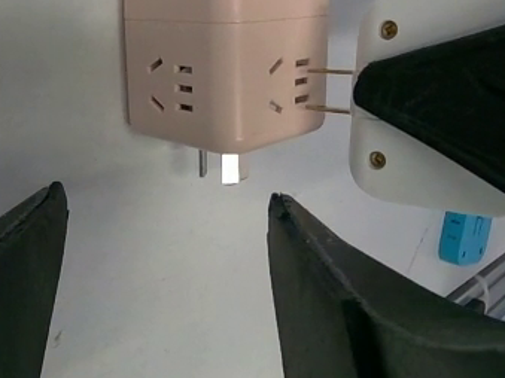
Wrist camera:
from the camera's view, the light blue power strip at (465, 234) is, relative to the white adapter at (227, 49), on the right.
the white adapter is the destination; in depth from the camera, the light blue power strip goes closer
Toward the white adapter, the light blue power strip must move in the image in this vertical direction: up.
